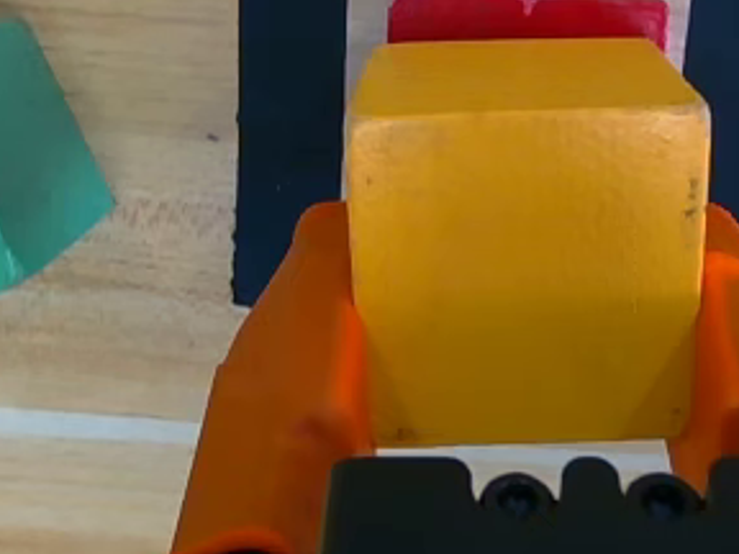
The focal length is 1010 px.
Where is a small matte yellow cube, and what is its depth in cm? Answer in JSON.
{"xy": [529, 175], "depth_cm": 10.8}
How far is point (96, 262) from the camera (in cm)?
19.7
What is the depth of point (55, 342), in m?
0.202
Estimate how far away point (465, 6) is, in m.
0.146
